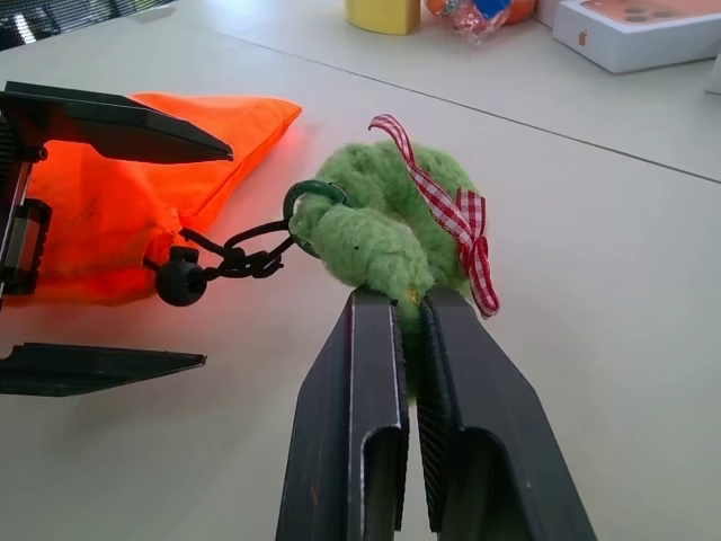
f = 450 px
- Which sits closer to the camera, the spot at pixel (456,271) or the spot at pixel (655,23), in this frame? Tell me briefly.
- The spot at pixel (456,271), I think.
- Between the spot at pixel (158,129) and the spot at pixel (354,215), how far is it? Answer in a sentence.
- The distance is about 9.5 cm.
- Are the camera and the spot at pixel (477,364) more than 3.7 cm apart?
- Yes
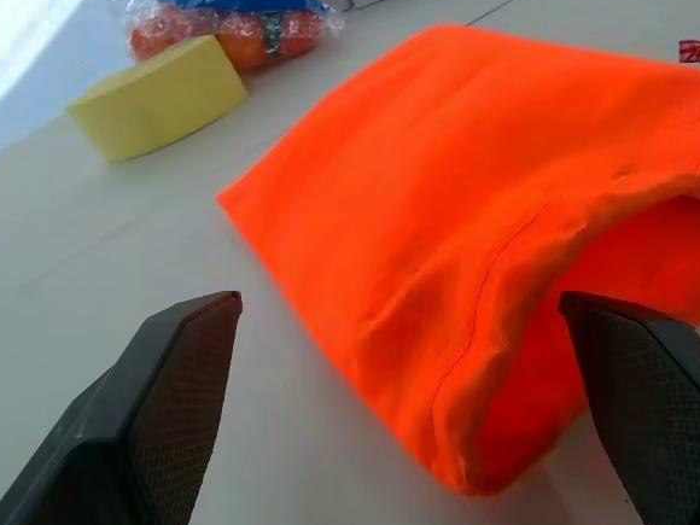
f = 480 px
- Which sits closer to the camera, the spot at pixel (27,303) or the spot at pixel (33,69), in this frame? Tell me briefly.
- The spot at pixel (27,303), I think.
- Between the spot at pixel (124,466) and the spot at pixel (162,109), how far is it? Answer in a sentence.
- The distance is about 34.4 cm.
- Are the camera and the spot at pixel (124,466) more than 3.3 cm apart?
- Yes
